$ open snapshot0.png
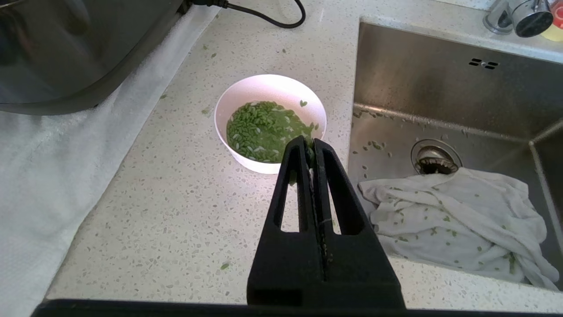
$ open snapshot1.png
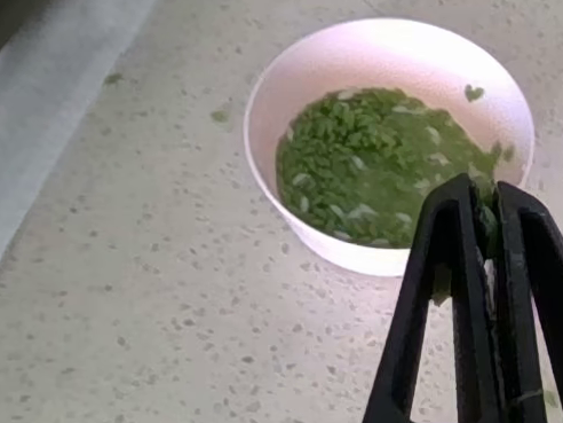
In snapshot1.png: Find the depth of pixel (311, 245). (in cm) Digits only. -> 34
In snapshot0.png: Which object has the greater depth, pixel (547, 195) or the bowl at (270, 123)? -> pixel (547, 195)
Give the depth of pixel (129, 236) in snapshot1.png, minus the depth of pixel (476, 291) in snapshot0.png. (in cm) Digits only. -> 8
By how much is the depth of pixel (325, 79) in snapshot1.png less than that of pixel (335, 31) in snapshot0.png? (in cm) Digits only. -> 12
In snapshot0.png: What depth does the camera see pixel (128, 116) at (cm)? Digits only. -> 36
